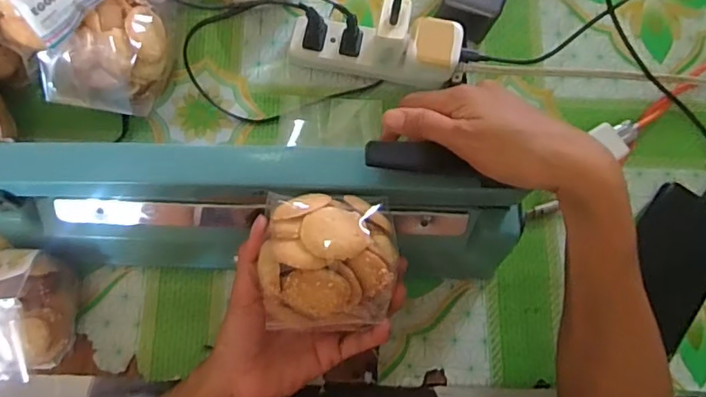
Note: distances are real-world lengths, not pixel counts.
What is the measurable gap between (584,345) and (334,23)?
334 millimetres

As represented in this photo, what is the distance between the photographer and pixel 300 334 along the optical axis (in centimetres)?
38.5

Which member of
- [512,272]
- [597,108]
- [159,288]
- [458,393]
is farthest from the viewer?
[458,393]

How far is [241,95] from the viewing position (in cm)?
49.8

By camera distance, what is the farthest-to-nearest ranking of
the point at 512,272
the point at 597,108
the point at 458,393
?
the point at 458,393, the point at 597,108, the point at 512,272

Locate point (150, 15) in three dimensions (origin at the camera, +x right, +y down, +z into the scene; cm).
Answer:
(-16.9, -15.3, 42.8)

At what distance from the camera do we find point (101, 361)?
410 mm

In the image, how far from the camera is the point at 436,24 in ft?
1.550

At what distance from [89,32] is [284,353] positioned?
0.295 m

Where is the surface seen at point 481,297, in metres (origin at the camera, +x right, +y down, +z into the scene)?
(0.108, 0.086, 0.470)

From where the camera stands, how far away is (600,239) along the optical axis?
325 mm

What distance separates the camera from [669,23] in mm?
558

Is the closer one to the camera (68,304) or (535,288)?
(68,304)

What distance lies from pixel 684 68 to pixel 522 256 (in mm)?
257

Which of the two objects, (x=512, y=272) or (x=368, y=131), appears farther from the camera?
(x=512, y=272)

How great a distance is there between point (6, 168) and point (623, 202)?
0.394m

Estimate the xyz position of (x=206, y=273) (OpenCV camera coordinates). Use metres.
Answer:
(-0.126, 0.064, 0.443)

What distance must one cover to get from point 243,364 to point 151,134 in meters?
0.237

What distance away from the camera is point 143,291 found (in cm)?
43.3

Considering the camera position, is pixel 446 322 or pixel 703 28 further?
pixel 703 28

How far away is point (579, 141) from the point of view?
32.2 centimetres

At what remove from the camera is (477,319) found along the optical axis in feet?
1.520

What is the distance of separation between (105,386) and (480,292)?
1.219 feet
